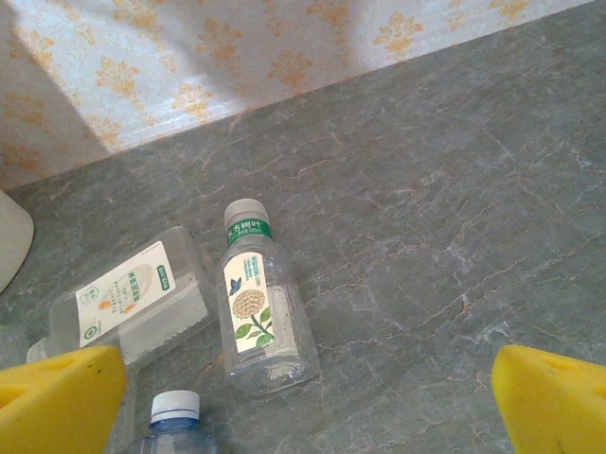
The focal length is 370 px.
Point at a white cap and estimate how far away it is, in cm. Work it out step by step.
Pixel: (171, 404)
Opposite edges: (151, 408), (198, 404)
Apparent span = sqrt((198 - 151)**2 + (408 - 404)**2) = 47 px
Actual span ~ 3.1 cm
Depth = focal length * actual span / apparent span = 370 * 3.1 / 47 = 24.4 cm
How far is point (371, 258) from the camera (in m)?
0.32
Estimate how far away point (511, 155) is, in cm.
34.6
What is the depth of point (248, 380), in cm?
24.3
